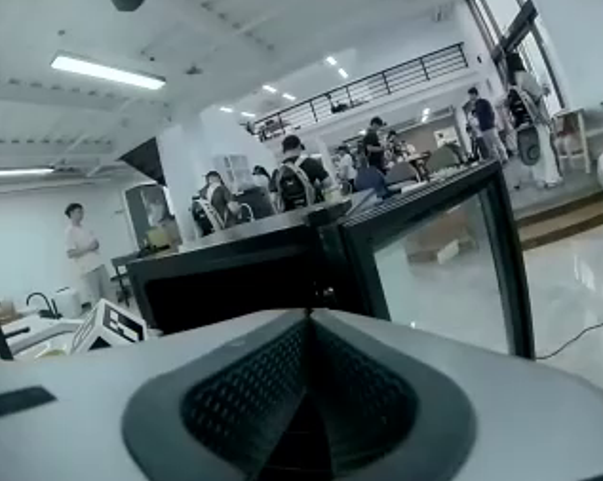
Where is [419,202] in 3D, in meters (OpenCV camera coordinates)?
(0.133, -0.039, 0.308)

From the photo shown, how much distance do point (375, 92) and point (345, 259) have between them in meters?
4.60

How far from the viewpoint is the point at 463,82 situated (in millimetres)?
3669

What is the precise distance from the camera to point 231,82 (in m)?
3.19

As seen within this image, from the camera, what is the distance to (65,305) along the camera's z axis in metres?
4.29

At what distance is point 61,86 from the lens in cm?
230.9

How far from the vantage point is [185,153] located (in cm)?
363.6

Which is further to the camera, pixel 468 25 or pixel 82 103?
pixel 468 25

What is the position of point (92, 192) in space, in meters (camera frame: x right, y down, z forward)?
(-3.605, -0.646, 4.350)

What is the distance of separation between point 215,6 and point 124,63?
46.24 inches

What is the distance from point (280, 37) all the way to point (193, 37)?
1.00 metres

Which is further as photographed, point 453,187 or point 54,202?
point 54,202

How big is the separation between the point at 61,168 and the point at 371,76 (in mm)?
5285

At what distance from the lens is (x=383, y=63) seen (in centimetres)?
383.1

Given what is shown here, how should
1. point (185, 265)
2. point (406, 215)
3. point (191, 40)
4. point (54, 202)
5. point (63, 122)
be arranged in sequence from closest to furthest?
point (406, 215) → point (185, 265) → point (191, 40) → point (63, 122) → point (54, 202)

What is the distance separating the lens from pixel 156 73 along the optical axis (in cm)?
270.6

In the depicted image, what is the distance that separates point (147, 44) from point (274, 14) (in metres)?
1.27

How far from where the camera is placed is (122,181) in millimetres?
4729

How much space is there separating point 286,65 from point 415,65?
2238 millimetres

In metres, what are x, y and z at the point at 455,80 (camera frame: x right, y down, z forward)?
(2.438, -2.396, 3.661)

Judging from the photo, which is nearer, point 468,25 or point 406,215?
point 406,215

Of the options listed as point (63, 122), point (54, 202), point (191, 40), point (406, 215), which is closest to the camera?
point (406, 215)

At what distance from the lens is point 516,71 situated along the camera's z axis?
2.10 metres
